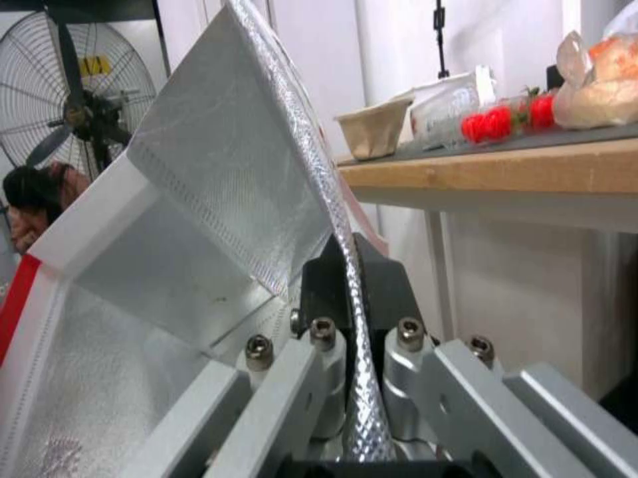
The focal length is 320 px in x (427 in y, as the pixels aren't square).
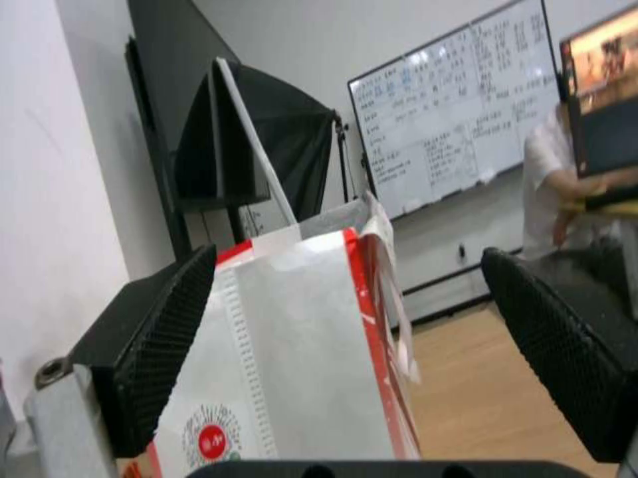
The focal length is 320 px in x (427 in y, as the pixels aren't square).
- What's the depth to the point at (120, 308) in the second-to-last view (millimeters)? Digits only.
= 242
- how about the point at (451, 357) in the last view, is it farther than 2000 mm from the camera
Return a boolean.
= False
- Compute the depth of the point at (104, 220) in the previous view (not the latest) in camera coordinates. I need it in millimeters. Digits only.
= 222
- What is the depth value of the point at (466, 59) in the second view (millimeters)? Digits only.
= 2327
